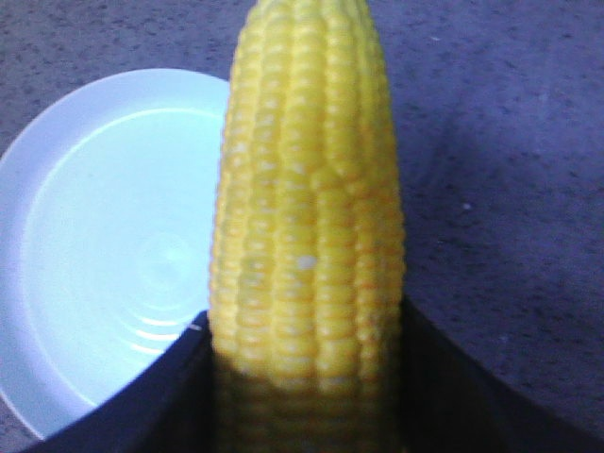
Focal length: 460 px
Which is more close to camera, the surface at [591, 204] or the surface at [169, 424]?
surface at [169, 424]
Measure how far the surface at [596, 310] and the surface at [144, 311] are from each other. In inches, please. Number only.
8.1
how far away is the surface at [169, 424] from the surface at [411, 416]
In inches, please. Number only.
1.4
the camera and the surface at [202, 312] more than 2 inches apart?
Yep.
